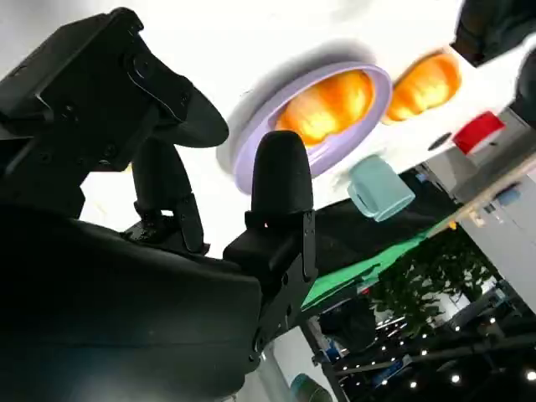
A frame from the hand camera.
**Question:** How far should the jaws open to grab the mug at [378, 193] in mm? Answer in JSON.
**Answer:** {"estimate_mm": 113}

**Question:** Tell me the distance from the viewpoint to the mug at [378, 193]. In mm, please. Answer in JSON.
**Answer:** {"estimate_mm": 534}

